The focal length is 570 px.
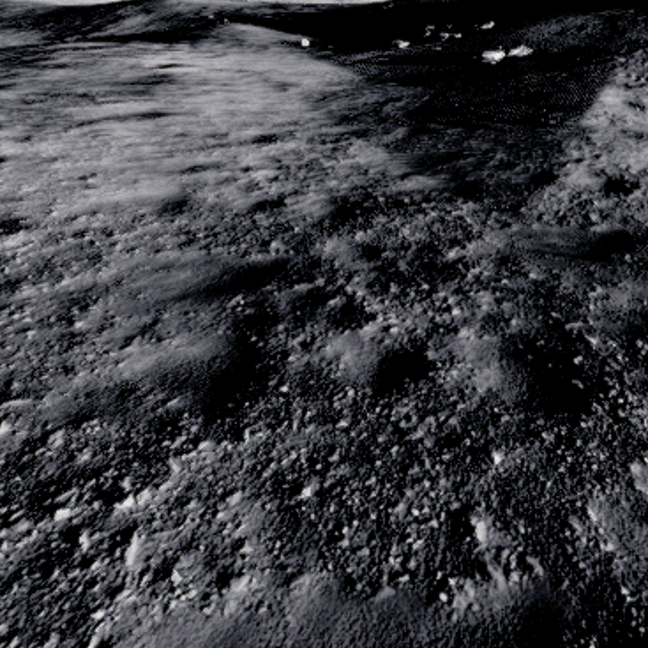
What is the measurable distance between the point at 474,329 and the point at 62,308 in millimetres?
3355

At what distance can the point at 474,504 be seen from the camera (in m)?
2.82

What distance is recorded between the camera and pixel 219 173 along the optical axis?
856 cm

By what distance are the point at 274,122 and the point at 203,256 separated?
7.40 m

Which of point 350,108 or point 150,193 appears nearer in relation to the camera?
point 150,193

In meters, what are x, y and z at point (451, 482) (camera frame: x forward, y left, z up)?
(2.95, -0.67, -0.85)

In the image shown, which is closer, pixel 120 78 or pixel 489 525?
pixel 489 525

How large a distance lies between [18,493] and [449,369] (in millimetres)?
2764

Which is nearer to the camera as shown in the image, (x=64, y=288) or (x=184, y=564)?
(x=184, y=564)

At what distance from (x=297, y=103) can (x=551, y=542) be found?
13845 millimetres

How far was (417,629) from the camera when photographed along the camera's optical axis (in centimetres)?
219

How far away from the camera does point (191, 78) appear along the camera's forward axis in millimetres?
16618

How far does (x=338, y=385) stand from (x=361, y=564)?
1447 millimetres

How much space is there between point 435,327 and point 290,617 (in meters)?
2.79

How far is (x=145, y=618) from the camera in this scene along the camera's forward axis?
7.19 ft

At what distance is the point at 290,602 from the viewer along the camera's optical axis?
2.28 metres

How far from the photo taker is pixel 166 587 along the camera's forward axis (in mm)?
2328

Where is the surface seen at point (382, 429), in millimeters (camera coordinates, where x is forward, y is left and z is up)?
(3351, -347, -641)

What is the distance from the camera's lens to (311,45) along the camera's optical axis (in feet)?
101

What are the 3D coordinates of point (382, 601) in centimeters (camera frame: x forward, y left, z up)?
(230, -24, -117)

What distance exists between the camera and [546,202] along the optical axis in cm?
770

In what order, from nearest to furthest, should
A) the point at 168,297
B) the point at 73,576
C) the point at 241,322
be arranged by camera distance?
the point at 73,576 → the point at 241,322 → the point at 168,297

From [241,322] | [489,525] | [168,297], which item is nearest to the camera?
[489,525]
